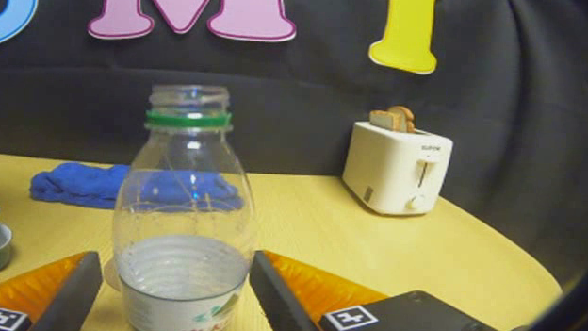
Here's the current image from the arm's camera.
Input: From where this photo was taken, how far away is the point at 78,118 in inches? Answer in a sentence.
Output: I'd say 18.0 inches.
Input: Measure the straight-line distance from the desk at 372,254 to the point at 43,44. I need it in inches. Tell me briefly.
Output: Around 27.0 inches.
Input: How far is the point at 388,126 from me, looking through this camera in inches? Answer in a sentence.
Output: The camera is 21.3 inches from the point at 388,126.
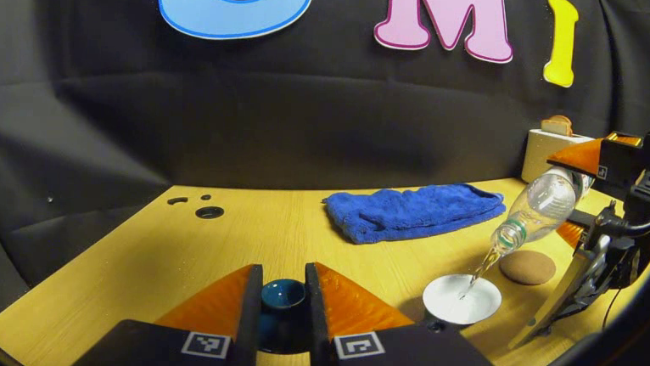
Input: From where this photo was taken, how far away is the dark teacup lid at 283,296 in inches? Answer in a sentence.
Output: I'd say 4.9 inches.
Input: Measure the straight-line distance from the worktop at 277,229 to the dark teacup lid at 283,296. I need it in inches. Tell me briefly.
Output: Around 13.5 inches.
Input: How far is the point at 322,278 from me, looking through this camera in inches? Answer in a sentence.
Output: The camera is 5.2 inches from the point at 322,278.
